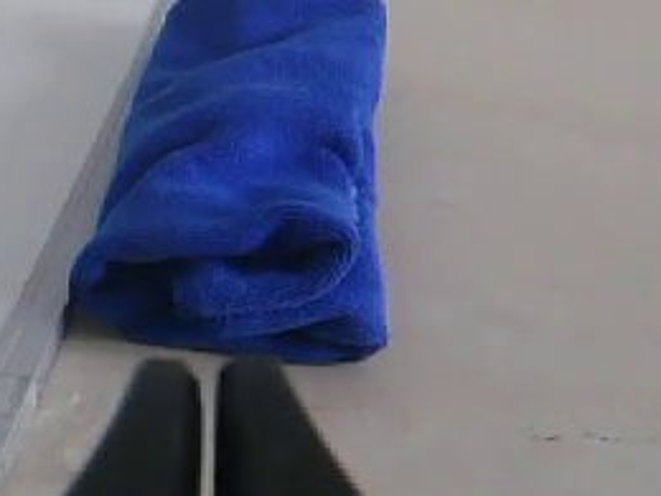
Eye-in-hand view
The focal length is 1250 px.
the depth at the blue cloth seen at 255,164? Roughly is fine.
Answer:
about 371 millimetres
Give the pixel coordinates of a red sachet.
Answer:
not in this picture
what is distance between point 156,377 and point 95,171
Roughly is fine.
Answer:
about 299 millimetres
